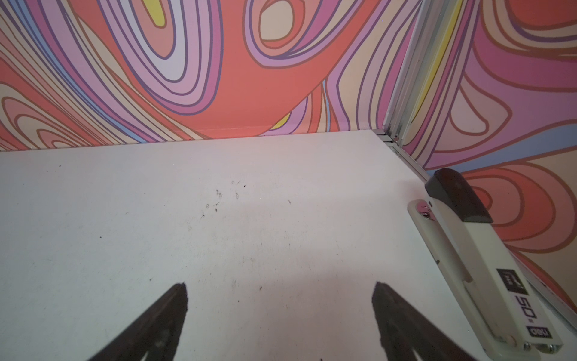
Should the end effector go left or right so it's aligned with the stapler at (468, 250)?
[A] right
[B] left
A
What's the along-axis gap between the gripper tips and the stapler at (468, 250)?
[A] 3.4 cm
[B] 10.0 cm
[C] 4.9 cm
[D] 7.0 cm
D
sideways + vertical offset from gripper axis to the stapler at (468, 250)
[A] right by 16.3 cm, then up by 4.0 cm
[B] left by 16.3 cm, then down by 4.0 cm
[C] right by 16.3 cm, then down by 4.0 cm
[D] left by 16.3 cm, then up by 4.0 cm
C
